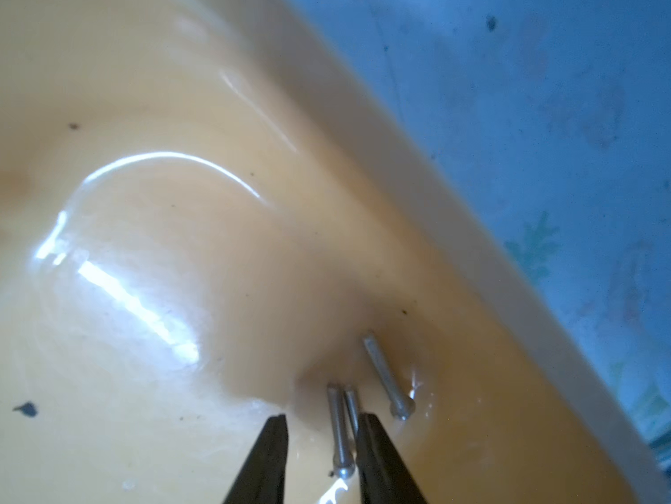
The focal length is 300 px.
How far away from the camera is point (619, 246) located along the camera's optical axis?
12.2cm

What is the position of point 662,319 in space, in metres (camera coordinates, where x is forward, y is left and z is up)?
(0.135, -0.137, -0.026)

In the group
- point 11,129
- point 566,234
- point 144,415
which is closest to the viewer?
point 11,129

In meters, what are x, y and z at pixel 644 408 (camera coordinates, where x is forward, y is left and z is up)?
(0.147, -0.142, -0.067)

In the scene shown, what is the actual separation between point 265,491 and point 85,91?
3.73 inches

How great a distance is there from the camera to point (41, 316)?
79 millimetres

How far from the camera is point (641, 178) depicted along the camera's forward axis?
116mm

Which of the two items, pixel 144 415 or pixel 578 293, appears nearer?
pixel 144 415

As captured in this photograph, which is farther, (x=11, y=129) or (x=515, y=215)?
(x=515, y=215)

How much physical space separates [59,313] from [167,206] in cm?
4.3

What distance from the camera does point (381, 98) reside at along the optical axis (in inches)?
3.58

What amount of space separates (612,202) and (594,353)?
0.194 ft

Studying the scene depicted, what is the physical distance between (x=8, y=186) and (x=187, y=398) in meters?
0.07

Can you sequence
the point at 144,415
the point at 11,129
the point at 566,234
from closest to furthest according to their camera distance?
the point at 11,129 < the point at 144,415 < the point at 566,234

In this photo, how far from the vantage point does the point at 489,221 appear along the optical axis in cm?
10.8

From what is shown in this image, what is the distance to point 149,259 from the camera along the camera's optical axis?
0.08m

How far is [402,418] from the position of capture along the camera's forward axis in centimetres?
11.0

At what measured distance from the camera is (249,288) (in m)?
0.09

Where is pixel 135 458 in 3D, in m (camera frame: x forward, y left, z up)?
(0.097, 0.069, -0.066)

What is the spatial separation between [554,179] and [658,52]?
0.05m

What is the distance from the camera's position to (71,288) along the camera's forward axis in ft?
0.26

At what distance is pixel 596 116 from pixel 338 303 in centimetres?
10.4

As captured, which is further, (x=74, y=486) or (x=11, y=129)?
(x=74, y=486)
